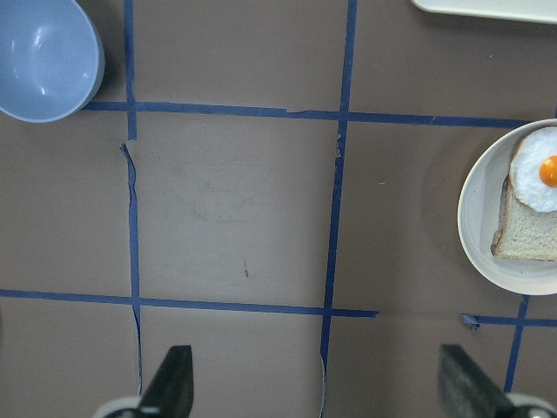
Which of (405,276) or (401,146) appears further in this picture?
(405,276)

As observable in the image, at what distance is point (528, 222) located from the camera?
1.501ft

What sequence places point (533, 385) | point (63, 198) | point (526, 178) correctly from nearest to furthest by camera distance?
point (526, 178), point (63, 198), point (533, 385)

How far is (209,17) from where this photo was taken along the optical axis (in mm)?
441

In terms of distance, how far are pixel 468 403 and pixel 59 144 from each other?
1.622 feet

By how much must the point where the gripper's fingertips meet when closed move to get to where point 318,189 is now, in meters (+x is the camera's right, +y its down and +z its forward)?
(0.031, -0.081, 0.317)

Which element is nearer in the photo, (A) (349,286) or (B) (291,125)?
(B) (291,125)

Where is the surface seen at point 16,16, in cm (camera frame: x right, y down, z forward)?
(-28.7, -20.7, 43.2)

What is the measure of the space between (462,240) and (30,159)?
514 mm

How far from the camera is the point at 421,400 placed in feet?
1.743

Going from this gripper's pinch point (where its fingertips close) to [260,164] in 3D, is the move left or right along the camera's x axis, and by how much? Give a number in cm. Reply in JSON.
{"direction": "left", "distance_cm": 3.7}

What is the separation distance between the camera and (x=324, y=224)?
48.6cm

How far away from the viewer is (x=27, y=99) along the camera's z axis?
0.444 meters

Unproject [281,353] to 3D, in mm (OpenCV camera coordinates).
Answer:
(-1, 188, 523)

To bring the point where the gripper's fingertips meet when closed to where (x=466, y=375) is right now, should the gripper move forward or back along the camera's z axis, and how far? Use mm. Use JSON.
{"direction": "back", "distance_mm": 37}

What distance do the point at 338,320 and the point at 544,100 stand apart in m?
0.350

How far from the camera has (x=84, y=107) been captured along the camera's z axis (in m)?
0.464

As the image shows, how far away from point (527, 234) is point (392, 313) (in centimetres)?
18.2

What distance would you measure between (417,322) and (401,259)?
0.088 meters

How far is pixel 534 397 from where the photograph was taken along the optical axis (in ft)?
1.713

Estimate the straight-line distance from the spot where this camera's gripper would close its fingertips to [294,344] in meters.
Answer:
0.378

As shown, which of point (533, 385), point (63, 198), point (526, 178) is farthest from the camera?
point (533, 385)

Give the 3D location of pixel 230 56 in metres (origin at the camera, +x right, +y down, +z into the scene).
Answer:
(-0.058, -0.170, 0.449)

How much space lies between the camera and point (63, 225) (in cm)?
49.5

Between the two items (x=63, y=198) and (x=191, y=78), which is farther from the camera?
(x=63, y=198)

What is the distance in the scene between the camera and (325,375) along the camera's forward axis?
528 mm

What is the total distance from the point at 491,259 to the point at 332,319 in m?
0.205
